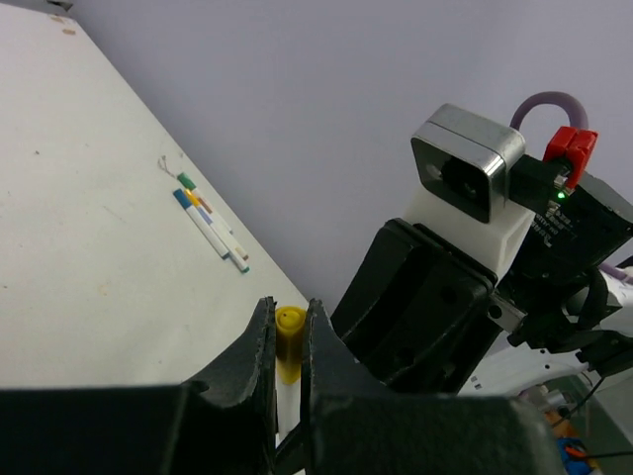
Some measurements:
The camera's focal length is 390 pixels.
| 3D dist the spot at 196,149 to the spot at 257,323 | 65.2 cm |
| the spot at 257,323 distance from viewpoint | 11.5 cm |
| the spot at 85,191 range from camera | 40.7 cm |
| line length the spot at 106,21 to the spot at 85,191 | 40.0 cm |
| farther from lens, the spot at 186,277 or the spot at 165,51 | the spot at 165,51 |
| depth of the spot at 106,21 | 63.4 cm |
